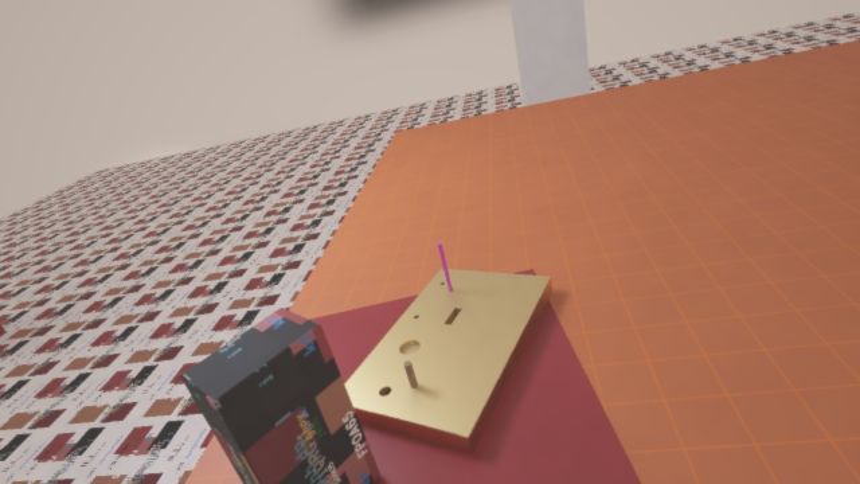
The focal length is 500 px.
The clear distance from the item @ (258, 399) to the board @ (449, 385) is 2.5 cm.
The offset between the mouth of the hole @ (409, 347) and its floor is 0.5 cm.
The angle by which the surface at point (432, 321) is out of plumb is 90°.
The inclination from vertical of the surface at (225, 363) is 90°.
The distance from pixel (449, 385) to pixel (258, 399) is 15.6 cm.
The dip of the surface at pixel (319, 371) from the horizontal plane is 90°.
